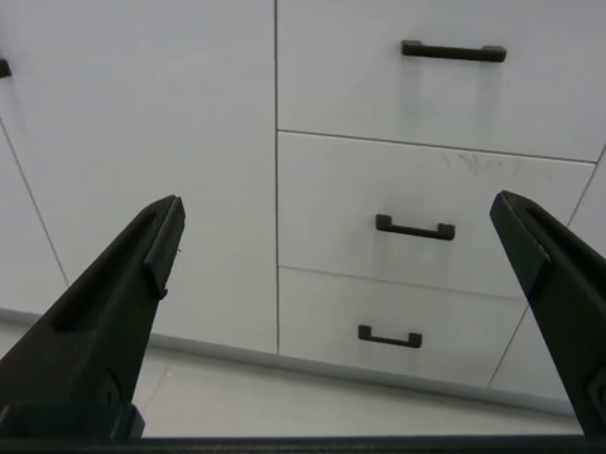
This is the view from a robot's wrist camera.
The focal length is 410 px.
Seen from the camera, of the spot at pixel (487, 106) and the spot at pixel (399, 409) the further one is the spot at pixel (399, 409).
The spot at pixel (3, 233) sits 27.8 in from the camera.
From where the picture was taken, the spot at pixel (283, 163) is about 21.2 in away.
